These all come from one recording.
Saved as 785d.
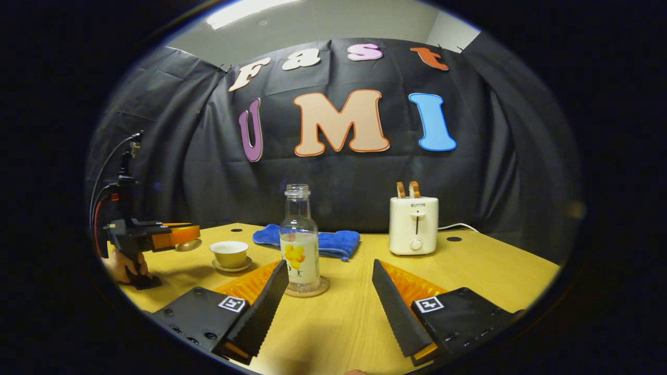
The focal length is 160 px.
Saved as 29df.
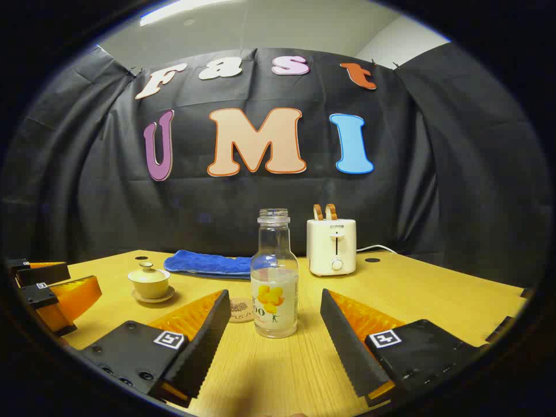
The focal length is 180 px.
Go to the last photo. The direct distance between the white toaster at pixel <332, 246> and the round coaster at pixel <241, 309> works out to 29.9 cm.
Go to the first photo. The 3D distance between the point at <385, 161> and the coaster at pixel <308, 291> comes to 50.3 cm.
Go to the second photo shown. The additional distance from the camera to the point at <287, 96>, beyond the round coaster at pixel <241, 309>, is 35.6 cm.
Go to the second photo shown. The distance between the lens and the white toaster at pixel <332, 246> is 45.1 cm.
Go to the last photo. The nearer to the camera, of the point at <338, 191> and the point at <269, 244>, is the point at <269, 244>.
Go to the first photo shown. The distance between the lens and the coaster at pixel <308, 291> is 21.1 cm.
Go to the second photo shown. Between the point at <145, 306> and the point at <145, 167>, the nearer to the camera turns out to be the point at <145, 306>.
